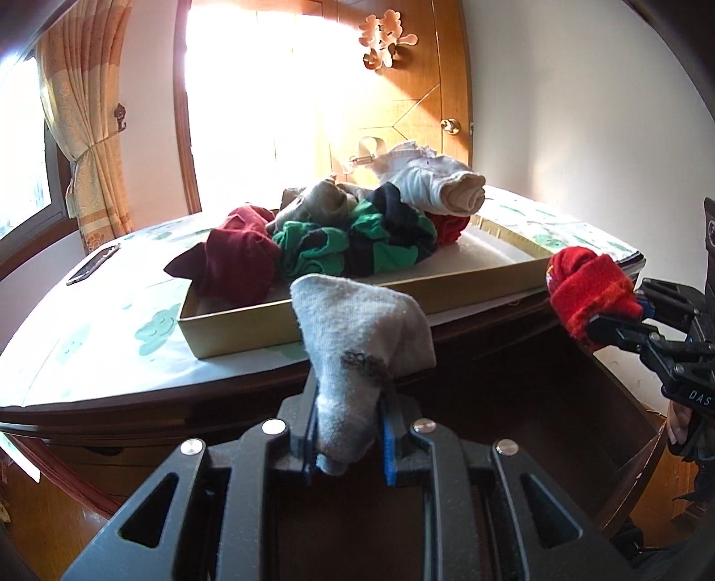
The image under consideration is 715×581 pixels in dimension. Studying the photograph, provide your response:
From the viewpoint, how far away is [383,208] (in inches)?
8.28

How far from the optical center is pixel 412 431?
2.91 inches

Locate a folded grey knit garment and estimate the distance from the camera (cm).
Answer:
(358, 330), 9.6 cm

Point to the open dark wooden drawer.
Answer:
(514, 380)

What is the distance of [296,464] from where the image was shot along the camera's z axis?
66mm

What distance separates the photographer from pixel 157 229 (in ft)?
1.61

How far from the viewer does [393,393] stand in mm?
94

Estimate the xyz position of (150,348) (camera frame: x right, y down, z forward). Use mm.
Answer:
(-146, 32, 160)

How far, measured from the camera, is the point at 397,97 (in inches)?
35.72

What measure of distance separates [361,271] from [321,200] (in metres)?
0.07

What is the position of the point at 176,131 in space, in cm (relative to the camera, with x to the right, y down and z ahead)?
(-71.5, -71.4, 78.8)

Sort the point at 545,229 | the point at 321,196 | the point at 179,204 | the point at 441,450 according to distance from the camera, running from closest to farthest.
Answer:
the point at 441,450, the point at 321,196, the point at 545,229, the point at 179,204

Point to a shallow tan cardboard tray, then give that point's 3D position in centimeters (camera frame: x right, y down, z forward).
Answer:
[277, 319], at (-4.1, 0.9, 15.3)

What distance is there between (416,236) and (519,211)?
42.5cm

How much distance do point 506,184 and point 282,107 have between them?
3.807 ft

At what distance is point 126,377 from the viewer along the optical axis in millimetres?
134

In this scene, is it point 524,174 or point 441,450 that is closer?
point 441,450

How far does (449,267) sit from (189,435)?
25.0cm

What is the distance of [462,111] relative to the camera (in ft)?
2.53

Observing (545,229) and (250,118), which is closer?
(545,229)
